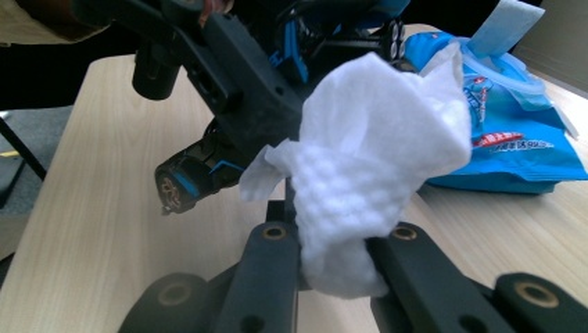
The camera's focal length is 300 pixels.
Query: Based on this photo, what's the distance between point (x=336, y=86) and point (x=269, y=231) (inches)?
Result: 1.5 in
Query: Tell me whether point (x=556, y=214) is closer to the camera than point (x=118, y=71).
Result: yes
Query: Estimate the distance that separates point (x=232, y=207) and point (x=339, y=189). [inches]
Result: 7.0 in
